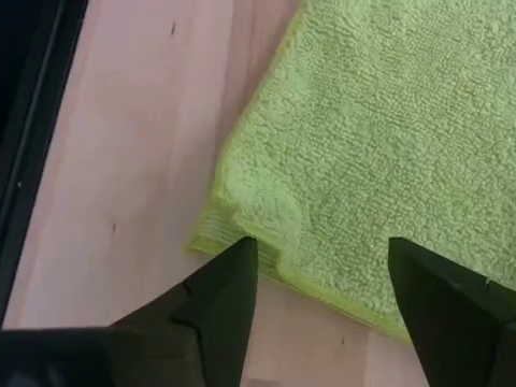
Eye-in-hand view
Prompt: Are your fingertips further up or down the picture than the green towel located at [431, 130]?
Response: down

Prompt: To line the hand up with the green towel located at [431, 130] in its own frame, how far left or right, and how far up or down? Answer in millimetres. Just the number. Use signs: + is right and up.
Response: (45, 28)

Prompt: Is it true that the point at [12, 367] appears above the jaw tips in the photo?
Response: no

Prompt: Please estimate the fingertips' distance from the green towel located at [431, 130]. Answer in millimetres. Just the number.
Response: 73

